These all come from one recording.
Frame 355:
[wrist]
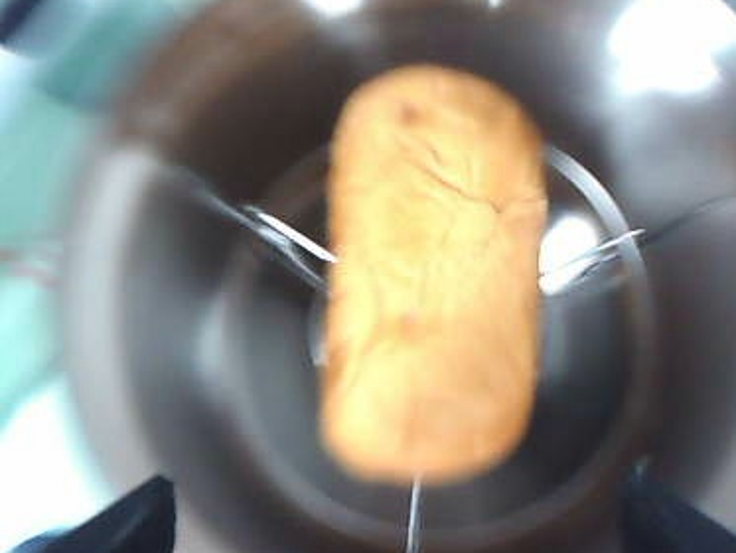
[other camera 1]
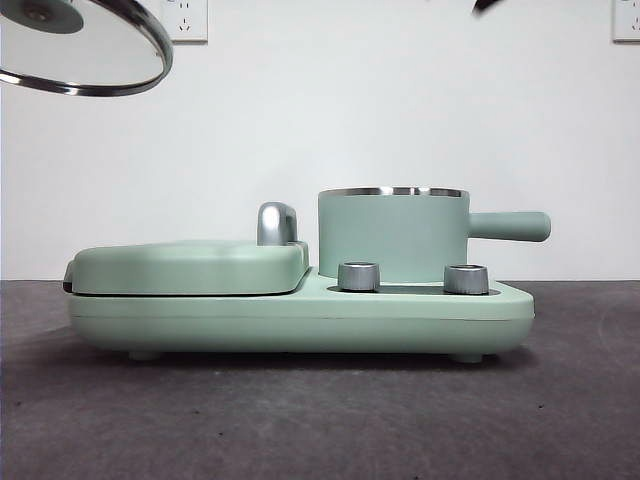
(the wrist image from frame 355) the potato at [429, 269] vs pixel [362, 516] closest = the potato at [429, 269]
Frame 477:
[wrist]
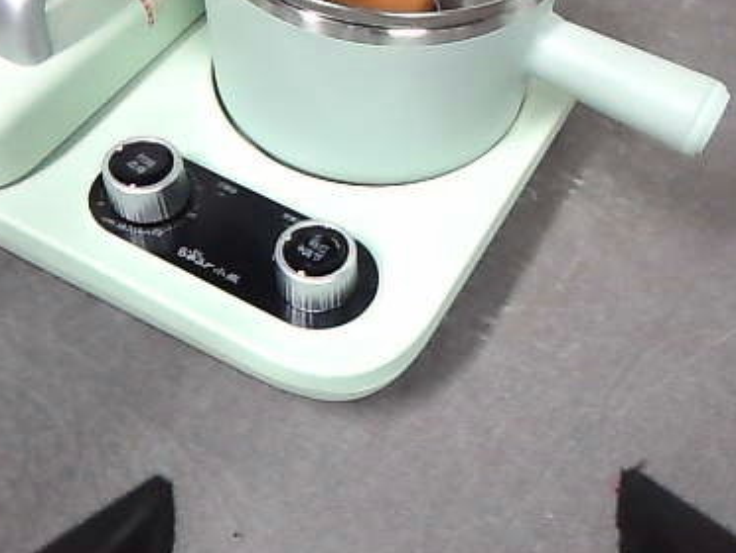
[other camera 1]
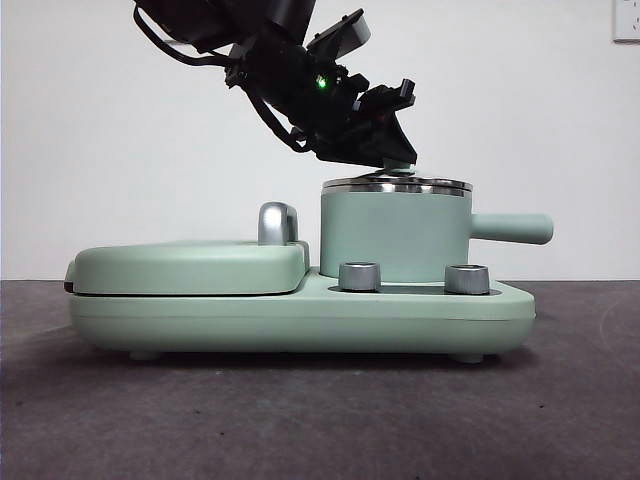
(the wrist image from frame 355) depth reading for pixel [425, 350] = 7 in
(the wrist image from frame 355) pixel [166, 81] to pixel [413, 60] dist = 2 in
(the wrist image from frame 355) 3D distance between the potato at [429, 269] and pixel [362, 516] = 3 in
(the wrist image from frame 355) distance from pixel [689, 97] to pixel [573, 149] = 2 in
